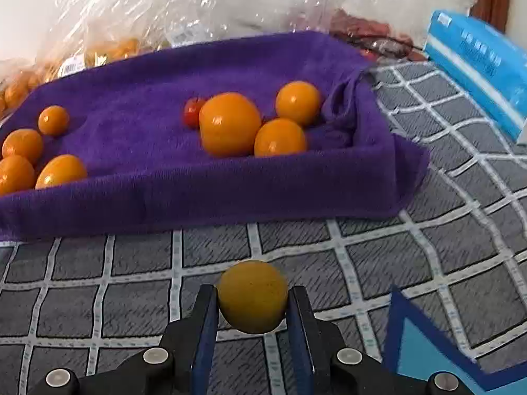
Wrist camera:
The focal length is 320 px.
To push the yellow-green round fruit at x=250, y=290 away from the blue tissue pack, which side of the yellow-green round fruit at x=250, y=290 does my hand go on, left or right, from the camera's view?
right
Panning a tight window horizontally from the blue tissue pack toward the small red fruit at x=192, y=103: is that a pan to the left or right?
left
Does the small red fruit at x=192, y=103 miss out on being the less distant of it and the yellow-green round fruit at x=250, y=290 from the lens?
yes
